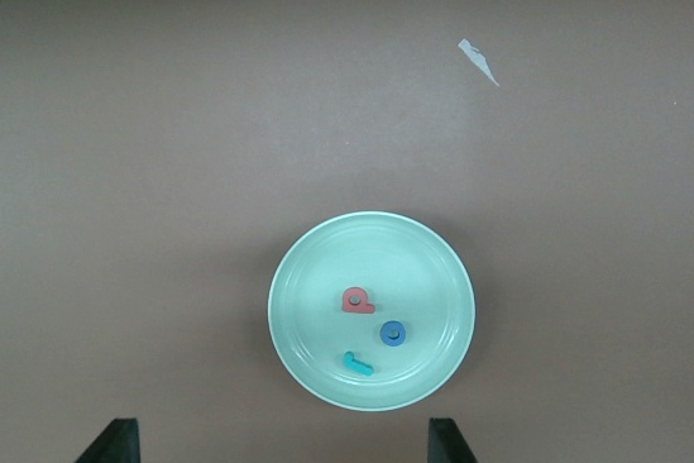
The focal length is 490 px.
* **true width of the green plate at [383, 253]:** 0.198 m
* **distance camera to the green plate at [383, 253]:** 0.480 m
